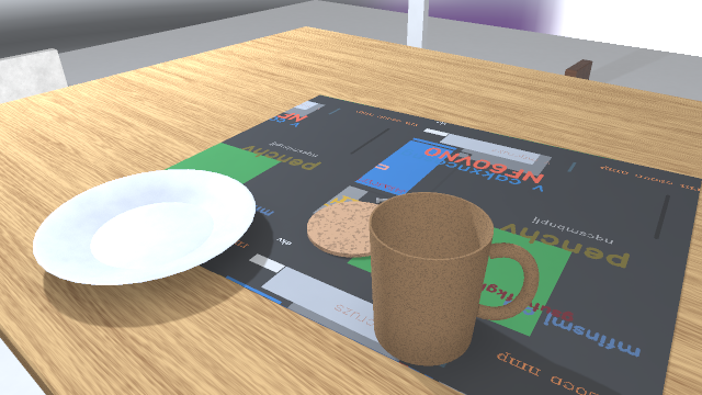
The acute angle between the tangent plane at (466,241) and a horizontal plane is 87°.
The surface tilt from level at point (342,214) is 0°.
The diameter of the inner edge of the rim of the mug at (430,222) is 80 mm.
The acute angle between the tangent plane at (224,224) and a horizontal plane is 22°.
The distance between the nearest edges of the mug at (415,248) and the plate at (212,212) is 141 mm.
